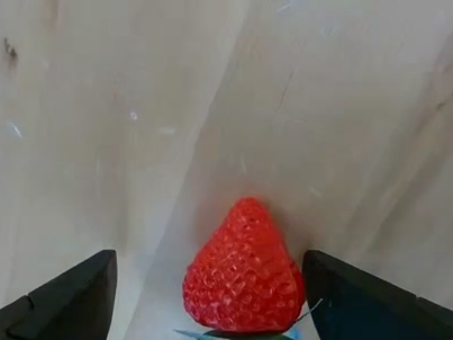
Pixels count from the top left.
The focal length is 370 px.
> How big is the sideways gap from the hand to the strawberry at (242, 270), and which way in mm?
3 millimetres to the right
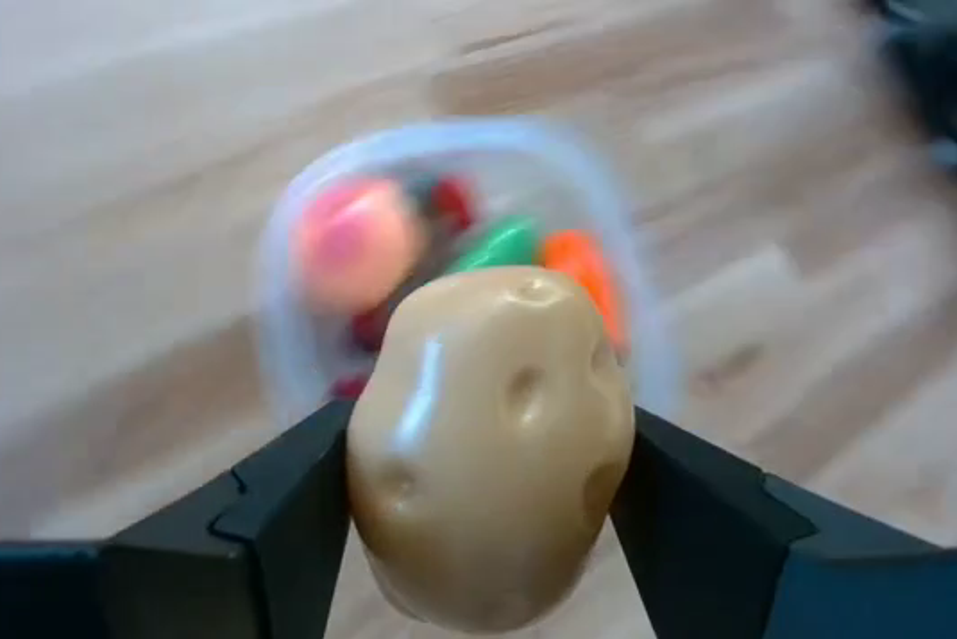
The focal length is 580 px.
> How big is the sideways gap from the hand to the beige potato at (489, 439), and which way in mm?
3 millimetres to the left
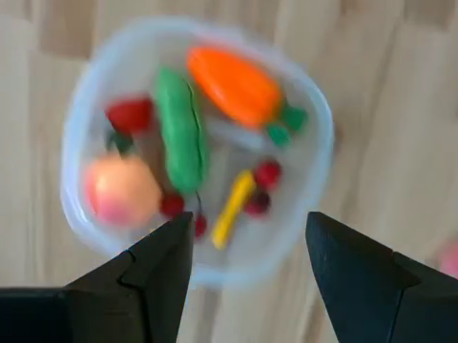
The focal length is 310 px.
> How big is the sideways gap from the hand to the green pod, and which way in mm?
40 millimetres to the left
